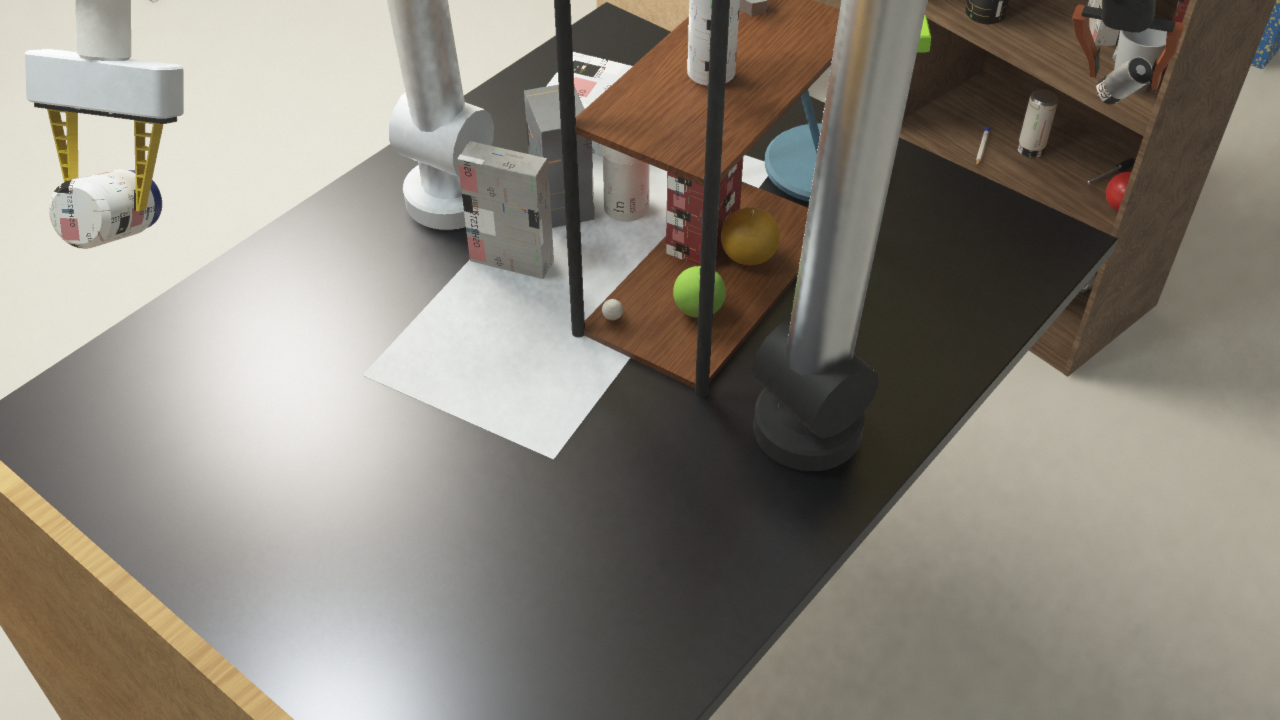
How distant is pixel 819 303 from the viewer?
1.383m

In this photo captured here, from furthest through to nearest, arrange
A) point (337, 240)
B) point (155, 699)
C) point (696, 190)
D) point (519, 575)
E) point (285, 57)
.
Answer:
1. point (285, 57)
2. point (337, 240)
3. point (696, 190)
4. point (519, 575)
5. point (155, 699)

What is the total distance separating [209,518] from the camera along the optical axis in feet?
4.891

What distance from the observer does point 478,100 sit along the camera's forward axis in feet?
6.593

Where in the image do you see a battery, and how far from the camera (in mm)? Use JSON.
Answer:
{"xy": [1124, 80], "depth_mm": 1508}

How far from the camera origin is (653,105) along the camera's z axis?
1.468 meters

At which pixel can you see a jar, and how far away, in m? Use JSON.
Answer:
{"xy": [101, 209], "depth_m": 1.237}

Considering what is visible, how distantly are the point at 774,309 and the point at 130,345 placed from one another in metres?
0.799

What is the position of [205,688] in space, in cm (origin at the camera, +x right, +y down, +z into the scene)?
(-35.6, 26.9, 111.1)

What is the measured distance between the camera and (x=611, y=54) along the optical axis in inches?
82.25

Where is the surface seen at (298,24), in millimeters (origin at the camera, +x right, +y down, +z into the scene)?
(-897, -881, 3560)

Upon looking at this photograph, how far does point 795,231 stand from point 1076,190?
1.060m

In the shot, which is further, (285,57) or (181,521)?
(285,57)

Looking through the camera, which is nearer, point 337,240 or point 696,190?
point 696,190

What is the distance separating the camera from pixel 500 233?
171.3cm

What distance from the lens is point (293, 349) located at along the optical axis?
166.5 centimetres

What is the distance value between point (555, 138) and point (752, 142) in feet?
1.189

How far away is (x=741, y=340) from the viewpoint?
65.46 inches

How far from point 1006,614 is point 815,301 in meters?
1.164
